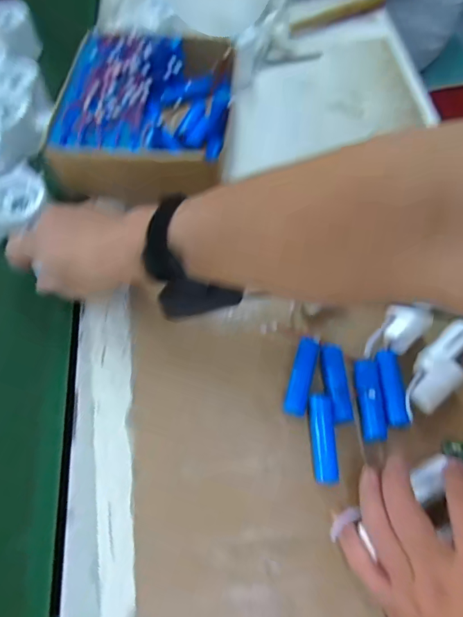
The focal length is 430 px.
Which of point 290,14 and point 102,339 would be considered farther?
point 290,14

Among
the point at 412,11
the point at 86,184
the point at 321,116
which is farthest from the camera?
the point at 412,11

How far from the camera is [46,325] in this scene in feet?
1.450

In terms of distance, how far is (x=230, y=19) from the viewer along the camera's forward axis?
1037 millimetres

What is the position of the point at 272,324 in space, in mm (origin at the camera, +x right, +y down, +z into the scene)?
(37, 14, 385)

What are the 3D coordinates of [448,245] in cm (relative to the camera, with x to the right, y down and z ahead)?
(10.9, -3.2, 21.5)

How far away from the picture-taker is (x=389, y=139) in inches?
9.29

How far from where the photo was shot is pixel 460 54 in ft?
3.163

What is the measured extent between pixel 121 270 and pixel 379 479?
256 mm

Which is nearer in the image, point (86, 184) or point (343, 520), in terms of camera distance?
point (343, 520)

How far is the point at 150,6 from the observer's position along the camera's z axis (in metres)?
0.589

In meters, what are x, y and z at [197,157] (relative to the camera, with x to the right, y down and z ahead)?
(-0.033, -0.148, 0.420)

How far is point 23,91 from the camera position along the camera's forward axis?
0.519 m

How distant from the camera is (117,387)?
0.388m

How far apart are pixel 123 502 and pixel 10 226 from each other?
0.293 meters

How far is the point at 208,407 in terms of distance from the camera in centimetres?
40.5

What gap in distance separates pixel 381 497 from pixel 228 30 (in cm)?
114.0

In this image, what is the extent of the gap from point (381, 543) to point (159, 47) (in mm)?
559

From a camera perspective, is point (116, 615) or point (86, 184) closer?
point (116, 615)

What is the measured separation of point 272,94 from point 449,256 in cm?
45.4

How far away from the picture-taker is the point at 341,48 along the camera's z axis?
61.1 centimetres

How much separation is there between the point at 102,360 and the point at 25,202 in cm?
18.8

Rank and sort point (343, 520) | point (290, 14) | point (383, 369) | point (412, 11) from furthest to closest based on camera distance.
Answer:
1. point (412, 11)
2. point (290, 14)
3. point (383, 369)
4. point (343, 520)
